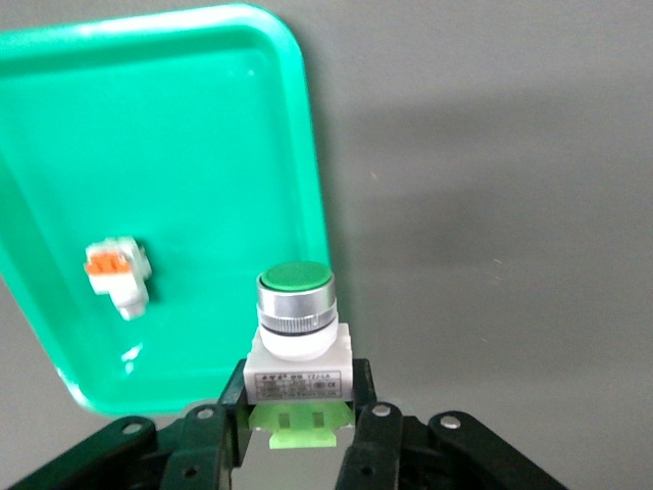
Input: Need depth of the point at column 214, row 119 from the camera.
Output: 286 millimetres
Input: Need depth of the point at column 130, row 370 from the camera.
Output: 402 millimetres
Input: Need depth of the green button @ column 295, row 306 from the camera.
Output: 130 millimetres
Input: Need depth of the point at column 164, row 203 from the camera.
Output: 318 millimetres
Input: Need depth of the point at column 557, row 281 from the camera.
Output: 344 millimetres
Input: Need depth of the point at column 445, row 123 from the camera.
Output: 285 millimetres
